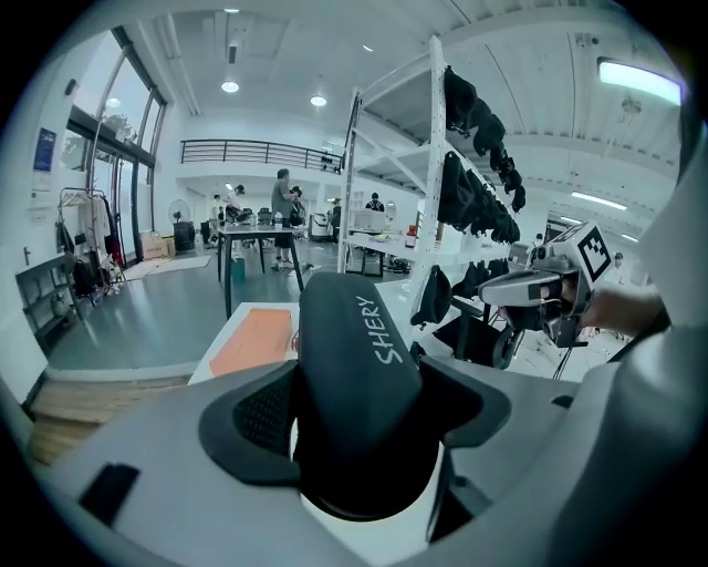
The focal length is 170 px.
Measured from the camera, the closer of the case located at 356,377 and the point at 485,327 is the case located at 356,377.
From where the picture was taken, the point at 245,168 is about three hundred sixty-five centimetres away.
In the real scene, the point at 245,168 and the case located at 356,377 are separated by five hundred seventy-one centimetres, point to point.
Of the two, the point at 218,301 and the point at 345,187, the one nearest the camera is the point at 345,187.
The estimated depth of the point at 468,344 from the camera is ninety-four centimetres.
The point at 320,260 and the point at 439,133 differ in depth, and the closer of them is the point at 439,133.
